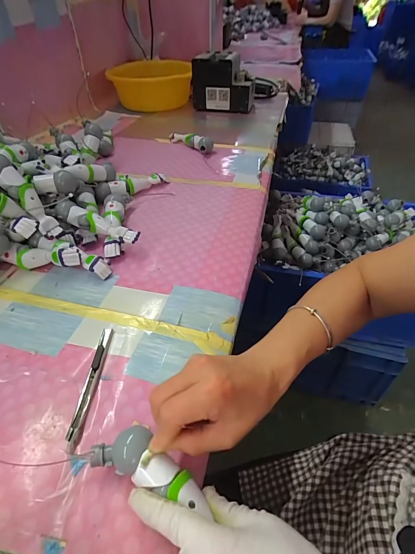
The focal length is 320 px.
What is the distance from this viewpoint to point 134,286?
1.442 feet

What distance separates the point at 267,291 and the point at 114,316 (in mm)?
523

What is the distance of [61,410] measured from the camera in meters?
0.312

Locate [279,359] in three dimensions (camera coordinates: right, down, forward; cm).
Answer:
(6.7, 7.6, 29.3)

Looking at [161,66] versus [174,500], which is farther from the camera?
[161,66]

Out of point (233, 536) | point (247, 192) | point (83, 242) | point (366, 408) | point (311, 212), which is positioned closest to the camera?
point (233, 536)

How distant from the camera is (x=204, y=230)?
0.529 m

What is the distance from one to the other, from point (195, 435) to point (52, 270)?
1.097 ft

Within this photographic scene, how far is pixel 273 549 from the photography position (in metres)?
0.188

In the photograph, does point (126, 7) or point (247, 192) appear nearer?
point (247, 192)

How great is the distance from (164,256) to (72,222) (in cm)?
15.7

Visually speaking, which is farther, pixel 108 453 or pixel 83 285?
pixel 83 285

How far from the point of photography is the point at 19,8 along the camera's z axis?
717mm

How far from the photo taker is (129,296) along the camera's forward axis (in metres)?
0.428

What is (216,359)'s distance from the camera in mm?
259

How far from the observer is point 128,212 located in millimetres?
572

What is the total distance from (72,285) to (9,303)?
80 mm

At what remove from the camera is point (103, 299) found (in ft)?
1.387

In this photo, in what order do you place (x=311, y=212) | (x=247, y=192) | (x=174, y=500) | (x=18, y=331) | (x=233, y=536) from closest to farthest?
(x=233, y=536) → (x=174, y=500) → (x=18, y=331) → (x=247, y=192) → (x=311, y=212)

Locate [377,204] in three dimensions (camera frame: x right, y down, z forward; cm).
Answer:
(51.7, -22.1, 95.9)

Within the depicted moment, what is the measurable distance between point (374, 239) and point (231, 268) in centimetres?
52.1

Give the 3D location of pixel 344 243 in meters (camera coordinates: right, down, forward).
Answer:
(0.359, -0.088, 0.827)

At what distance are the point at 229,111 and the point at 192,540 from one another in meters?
1.087
